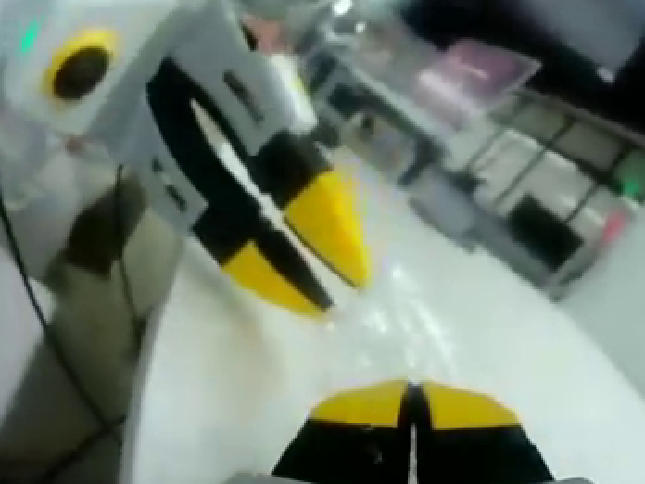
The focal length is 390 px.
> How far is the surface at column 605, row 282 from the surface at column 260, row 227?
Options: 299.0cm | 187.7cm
299.0cm
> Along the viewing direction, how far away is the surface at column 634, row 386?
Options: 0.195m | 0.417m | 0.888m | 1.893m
1.893m
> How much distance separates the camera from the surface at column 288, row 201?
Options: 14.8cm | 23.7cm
14.8cm
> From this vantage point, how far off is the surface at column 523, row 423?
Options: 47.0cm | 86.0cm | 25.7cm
25.7cm
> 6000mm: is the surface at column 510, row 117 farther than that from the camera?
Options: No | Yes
No
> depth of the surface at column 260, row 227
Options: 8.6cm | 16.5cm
16.5cm
